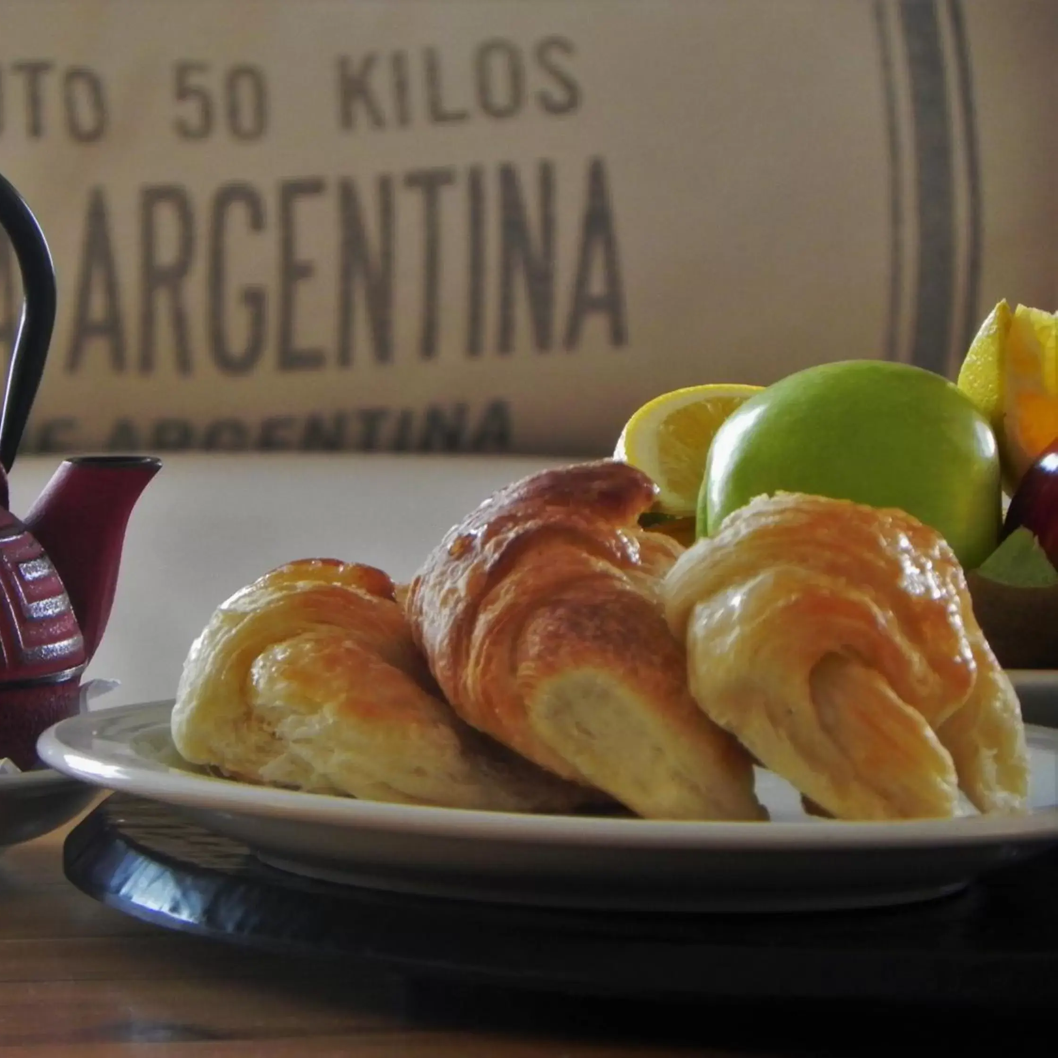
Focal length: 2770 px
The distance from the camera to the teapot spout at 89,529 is 747 millimeters.
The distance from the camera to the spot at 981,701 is 549 millimeters.
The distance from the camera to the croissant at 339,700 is 562 millimeters.
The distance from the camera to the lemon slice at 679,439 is 830 millimeters.
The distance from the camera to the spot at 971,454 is 719 millimeters.
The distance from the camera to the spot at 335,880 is 551 millimeters.
